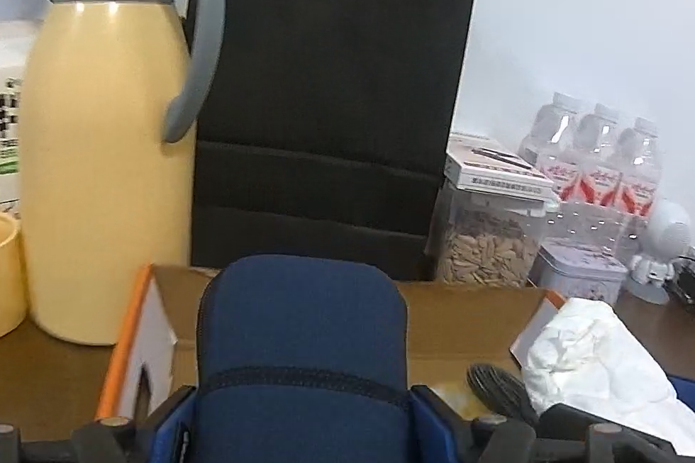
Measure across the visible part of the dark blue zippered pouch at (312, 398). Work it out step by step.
True size ≈ 5.5 cm
Endpoints: (194, 398), (409, 398)
Apparent size = 409 - 194 = 215 px
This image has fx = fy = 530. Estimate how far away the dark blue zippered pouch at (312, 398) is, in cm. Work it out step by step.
Depth = focal length · true size / apparent size = 530 · 5.5 / 215 = 13.6 cm
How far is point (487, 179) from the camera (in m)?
0.442
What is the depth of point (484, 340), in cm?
42.7
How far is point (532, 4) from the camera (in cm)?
51.6
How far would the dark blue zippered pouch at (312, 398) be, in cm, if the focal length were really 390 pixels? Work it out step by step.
Depth = focal length · true size / apparent size = 390 · 5.5 / 215 = 10.0 cm
